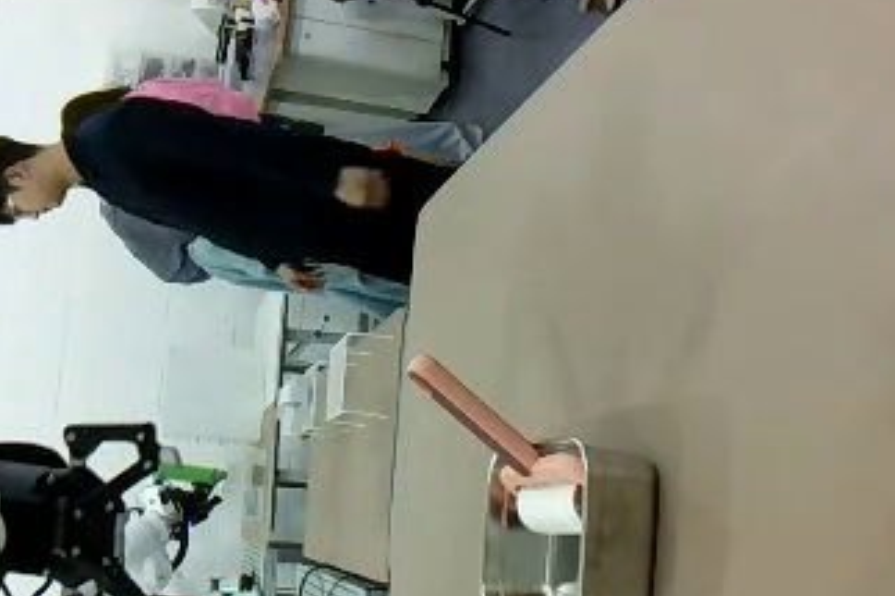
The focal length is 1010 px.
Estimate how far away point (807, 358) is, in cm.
49.5
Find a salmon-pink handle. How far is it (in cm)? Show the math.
Location: (430, 375)
Opposite edges: (412, 360), (533, 465)
Size in pixels = sqrt((533 - 412)^2 + (465 - 360)^2) = 160 px
Real size: about 10.9 cm
Depth = focal length * real size / size in pixels = 1010 * 10.9 / 160 = 68.8 cm
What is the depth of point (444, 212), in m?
1.19
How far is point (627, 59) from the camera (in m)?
0.73
